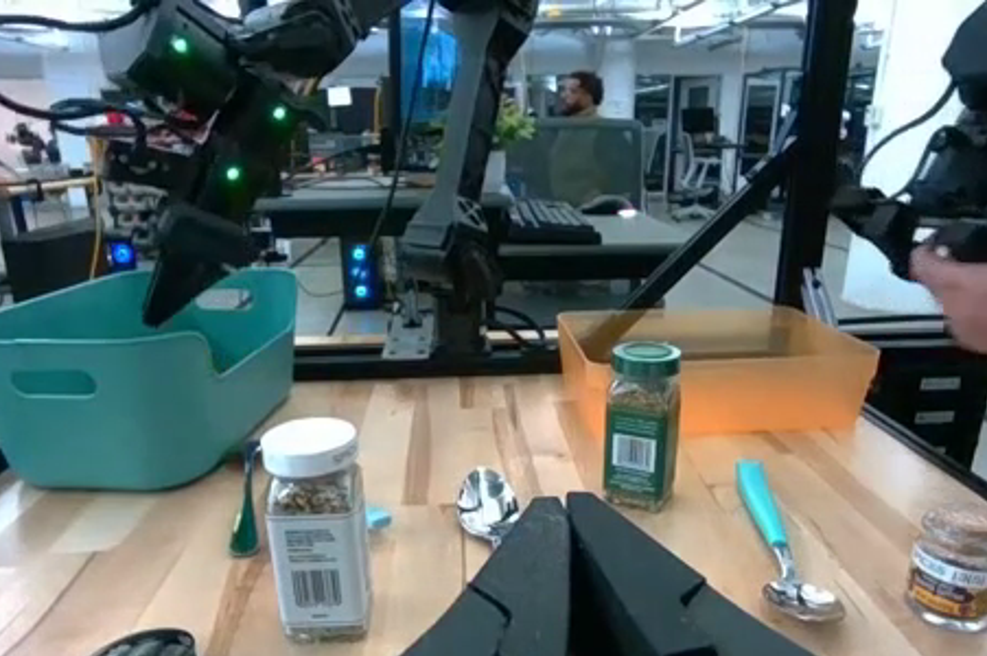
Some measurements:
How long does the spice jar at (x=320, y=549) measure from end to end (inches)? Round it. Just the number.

4

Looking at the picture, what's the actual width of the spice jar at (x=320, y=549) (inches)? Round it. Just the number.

2

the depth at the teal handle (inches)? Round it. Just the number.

19

